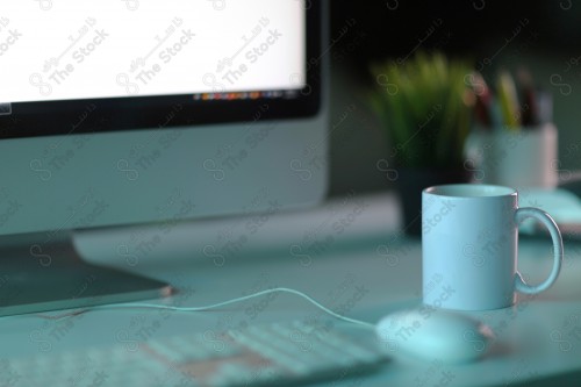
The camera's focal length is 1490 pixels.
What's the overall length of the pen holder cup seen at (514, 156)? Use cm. Roughly 10 centimetres
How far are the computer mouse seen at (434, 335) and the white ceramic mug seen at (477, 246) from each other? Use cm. Roughly 15 centimetres
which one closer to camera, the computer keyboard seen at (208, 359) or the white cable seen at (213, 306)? The computer keyboard
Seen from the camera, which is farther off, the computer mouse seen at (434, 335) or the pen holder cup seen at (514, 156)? The pen holder cup
